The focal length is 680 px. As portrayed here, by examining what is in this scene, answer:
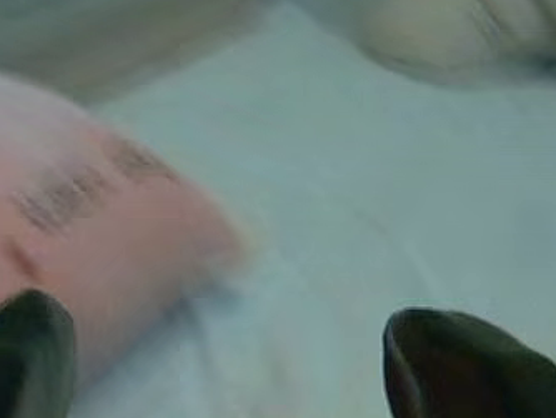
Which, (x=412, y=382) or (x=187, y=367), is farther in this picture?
(x=187, y=367)

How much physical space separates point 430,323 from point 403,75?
83.8 centimetres

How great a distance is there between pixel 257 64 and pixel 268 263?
450 millimetres

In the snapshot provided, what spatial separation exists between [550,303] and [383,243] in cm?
11.8

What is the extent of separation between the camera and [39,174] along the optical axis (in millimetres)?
276

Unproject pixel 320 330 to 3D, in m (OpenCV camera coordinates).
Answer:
(0.025, 0.074, 0.409)

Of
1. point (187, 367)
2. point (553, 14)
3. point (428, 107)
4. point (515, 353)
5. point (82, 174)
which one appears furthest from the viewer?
point (553, 14)

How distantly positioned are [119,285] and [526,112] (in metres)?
0.68

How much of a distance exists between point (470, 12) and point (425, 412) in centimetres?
93.5

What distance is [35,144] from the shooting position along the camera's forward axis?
0.955 feet

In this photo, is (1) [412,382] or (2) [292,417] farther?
(2) [292,417]

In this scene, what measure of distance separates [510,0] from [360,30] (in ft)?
0.64

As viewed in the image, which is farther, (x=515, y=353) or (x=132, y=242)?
(x=132, y=242)

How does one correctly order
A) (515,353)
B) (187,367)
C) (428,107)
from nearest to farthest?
(515,353) < (187,367) < (428,107)

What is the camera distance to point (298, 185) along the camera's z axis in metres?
0.58

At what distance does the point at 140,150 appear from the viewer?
343 millimetres

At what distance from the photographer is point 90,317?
0.928 ft

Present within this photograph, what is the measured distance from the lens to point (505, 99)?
0.89m

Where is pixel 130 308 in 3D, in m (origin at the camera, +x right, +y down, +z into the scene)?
(-0.072, 0.049, 0.320)

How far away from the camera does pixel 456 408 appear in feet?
0.28

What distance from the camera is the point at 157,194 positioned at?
332 millimetres

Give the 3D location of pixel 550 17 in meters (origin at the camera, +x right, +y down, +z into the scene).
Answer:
(0.360, -0.254, 0.993)

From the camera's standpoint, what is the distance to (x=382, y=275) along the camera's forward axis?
0.48 meters
